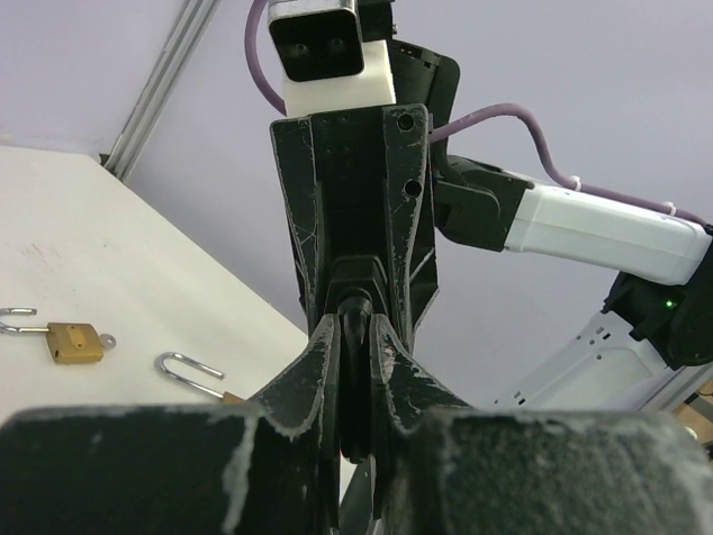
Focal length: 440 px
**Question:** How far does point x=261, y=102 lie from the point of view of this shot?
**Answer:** 79.1 cm

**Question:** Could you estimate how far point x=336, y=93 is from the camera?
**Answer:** 22.9 cm

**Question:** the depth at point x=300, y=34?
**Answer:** 20.3 cm

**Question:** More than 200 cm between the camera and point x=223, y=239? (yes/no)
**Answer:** no

